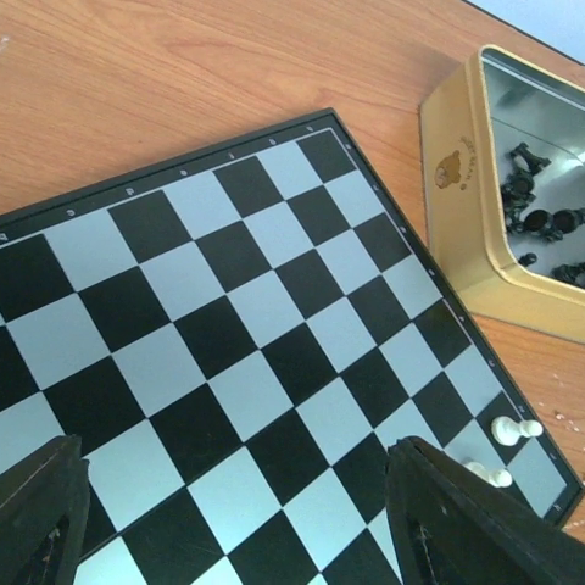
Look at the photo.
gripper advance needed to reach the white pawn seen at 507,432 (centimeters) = 13.6
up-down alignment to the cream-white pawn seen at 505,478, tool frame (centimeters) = 10.7 down
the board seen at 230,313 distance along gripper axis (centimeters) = 13.5
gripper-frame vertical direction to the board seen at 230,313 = down
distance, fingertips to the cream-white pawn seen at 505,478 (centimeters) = 19.7
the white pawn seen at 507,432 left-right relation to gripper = right
